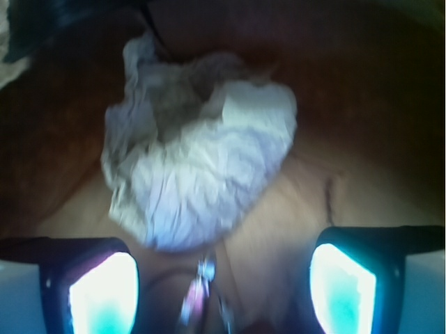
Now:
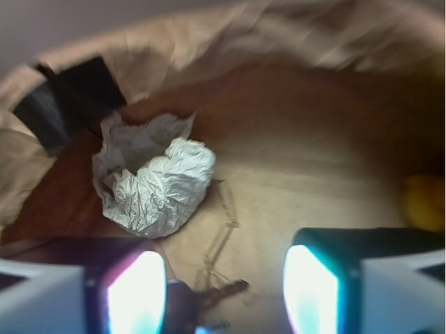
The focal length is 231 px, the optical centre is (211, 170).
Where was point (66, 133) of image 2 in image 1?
moved
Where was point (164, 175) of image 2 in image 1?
moved
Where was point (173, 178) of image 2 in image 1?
moved
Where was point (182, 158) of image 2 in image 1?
moved
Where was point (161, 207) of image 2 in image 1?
moved
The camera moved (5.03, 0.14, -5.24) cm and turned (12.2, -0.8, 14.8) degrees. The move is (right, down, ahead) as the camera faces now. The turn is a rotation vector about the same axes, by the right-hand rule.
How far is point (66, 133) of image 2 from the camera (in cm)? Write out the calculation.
Same point in image 1: it moved, so can't triangulate
Depth by eye ≈ 7.9 cm
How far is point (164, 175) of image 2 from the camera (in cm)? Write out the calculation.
Same point in image 1: it moved, so can't triangulate
Depth by eye ≈ 12.0 cm
